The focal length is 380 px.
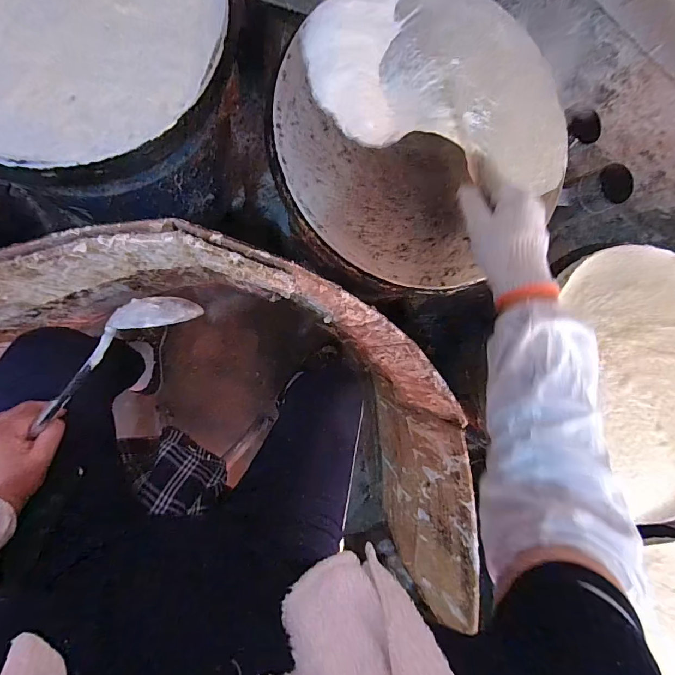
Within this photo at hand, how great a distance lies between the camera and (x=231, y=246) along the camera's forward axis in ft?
1.68

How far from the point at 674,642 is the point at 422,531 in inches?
15.31

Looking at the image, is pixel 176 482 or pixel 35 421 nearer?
pixel 35 421

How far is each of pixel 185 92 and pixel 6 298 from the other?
0.40m

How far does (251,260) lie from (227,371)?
0.65 m

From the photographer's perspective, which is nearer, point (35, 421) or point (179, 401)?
point (35, 421)

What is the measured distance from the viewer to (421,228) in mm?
464

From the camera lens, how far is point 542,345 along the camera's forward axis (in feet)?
1.15

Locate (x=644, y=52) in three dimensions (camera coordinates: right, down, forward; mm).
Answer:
(640, -596, 771)

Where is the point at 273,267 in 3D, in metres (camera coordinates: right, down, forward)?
(-0.091, -0.099, 0.532)

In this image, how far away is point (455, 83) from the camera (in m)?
0.47

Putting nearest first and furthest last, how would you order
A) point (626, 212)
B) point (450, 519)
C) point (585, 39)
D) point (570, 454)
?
point (570, 454) < point (450, 519) < point (585, 39) < point (626, 212)

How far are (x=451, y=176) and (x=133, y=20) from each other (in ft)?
1.31

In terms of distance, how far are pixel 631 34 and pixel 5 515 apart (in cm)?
129.5

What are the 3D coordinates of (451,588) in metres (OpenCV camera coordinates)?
(0.196, 0.430, 0.671)

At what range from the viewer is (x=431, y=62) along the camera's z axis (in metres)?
0.46

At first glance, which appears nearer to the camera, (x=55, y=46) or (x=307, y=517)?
(x=55, y=46)

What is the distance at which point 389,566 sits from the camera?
1109 millimetres

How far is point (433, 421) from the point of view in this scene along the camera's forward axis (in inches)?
26.43

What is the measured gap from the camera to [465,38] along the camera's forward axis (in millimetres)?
469

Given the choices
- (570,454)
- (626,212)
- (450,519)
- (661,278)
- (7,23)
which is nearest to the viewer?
(570,454)

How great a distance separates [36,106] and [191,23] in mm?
189

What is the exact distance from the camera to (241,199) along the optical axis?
915 millimetres
